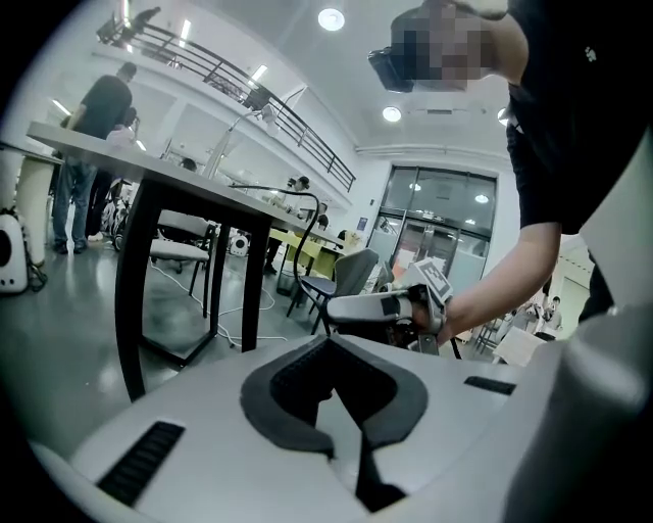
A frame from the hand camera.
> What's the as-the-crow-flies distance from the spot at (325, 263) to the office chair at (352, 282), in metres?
0.97 m
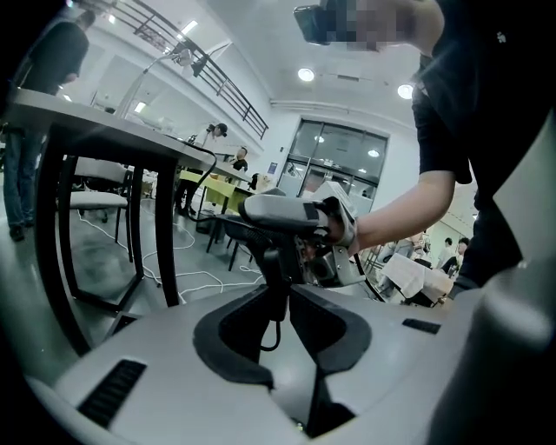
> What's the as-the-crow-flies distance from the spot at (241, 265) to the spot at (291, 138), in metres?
4.94 m
